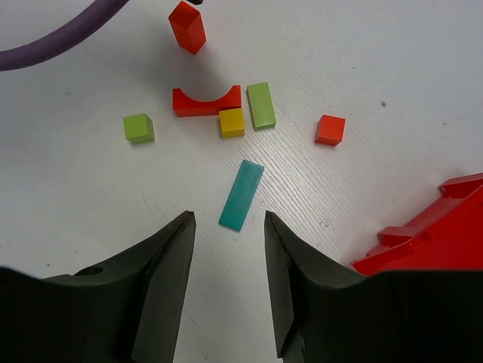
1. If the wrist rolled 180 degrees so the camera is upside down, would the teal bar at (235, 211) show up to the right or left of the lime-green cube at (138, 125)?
left
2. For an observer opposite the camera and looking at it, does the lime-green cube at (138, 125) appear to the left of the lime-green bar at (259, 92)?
no
